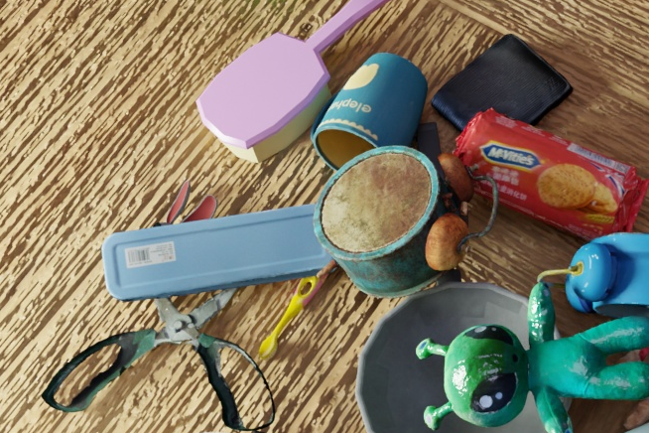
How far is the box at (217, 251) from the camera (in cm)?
81.6
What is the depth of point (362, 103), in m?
0.811
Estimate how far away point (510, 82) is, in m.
0.861
